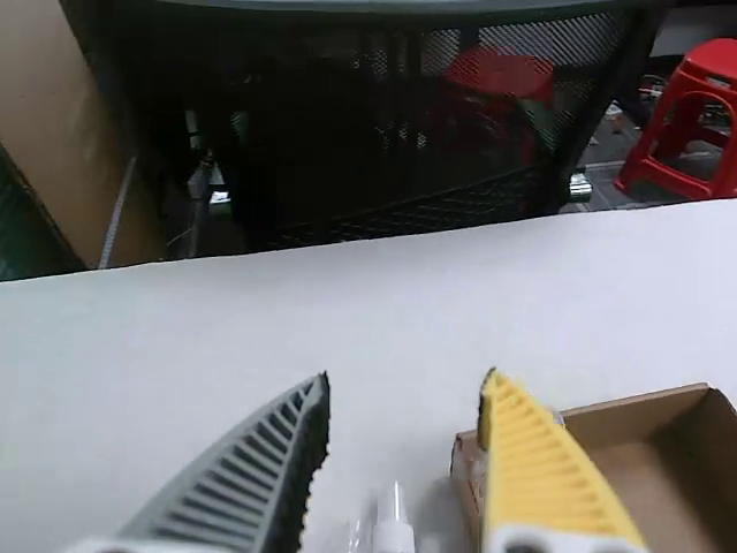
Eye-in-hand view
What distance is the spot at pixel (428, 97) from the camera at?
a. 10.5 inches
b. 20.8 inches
b. 20.8 inches
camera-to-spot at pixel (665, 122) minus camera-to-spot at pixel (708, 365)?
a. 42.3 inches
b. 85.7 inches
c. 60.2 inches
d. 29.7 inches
a. 42.3 inches
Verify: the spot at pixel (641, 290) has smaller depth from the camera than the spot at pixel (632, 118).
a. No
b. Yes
b. Yes
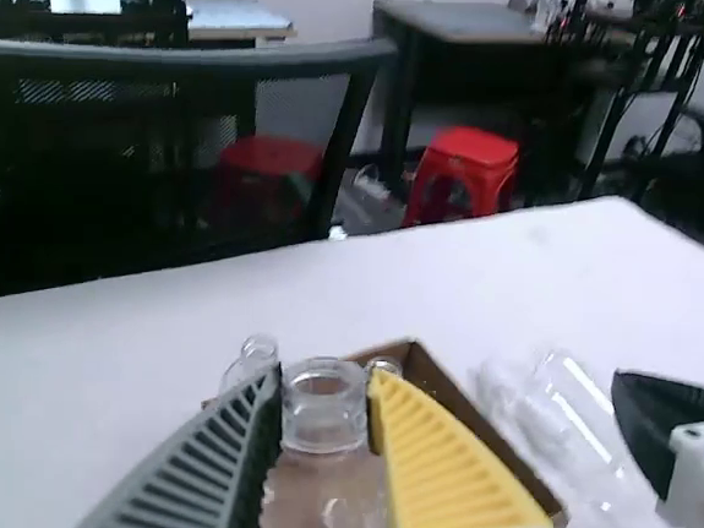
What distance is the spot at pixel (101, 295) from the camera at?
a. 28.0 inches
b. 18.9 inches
b. 18.9 inches
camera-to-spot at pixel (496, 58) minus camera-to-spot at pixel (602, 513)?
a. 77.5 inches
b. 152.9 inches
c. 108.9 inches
a. 77.5 inches
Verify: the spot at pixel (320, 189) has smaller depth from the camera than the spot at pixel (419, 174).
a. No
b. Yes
b. Yes
